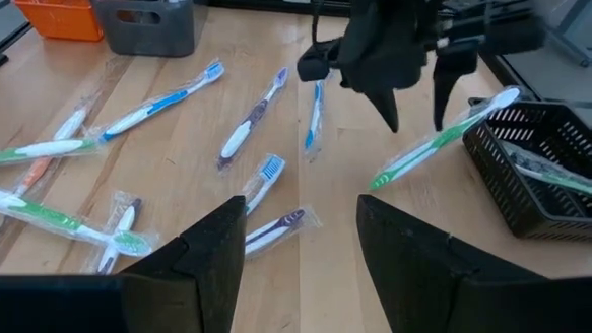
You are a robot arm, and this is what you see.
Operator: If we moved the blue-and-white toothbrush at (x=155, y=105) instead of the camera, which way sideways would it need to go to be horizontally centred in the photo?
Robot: Right
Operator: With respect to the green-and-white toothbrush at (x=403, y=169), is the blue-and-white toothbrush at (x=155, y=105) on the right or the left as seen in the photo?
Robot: Left
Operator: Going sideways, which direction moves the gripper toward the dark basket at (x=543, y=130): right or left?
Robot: Right
